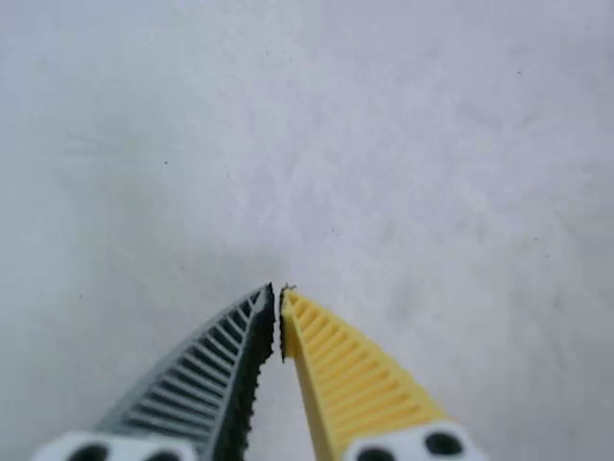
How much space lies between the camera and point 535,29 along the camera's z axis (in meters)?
0.17

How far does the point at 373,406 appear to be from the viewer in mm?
86

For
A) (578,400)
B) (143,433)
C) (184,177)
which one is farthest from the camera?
(184,177)

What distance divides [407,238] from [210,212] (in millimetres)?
77

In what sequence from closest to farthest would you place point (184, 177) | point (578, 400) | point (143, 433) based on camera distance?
point (143, 433), point (578, 400), point (184, 177)

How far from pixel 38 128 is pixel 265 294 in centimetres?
14.9

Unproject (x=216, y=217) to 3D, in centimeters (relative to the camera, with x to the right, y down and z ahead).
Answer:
(-3.6, -0.6, 17.1)

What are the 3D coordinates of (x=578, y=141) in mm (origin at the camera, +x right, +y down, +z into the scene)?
(96, -33, 154)

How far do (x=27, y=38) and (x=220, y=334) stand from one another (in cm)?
20.6

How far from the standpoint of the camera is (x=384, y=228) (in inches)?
6.22

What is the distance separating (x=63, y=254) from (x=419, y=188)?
5.71 inches

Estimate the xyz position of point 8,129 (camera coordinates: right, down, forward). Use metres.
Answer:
(-0.141, -0.049, 0.204)

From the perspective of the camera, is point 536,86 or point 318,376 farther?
point 536,86

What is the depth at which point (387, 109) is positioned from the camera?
171 mm

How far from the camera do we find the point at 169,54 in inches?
7.85

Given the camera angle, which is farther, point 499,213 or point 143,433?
point 499,213

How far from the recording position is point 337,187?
16.6 centimetres

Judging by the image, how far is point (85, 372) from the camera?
6.40 inches

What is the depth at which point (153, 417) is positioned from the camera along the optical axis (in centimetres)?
8.2

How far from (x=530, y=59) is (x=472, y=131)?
0.04 meters

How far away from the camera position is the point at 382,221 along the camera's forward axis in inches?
6.25

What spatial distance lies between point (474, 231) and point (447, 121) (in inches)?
1.75

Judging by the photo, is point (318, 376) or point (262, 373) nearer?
point (318, 376)
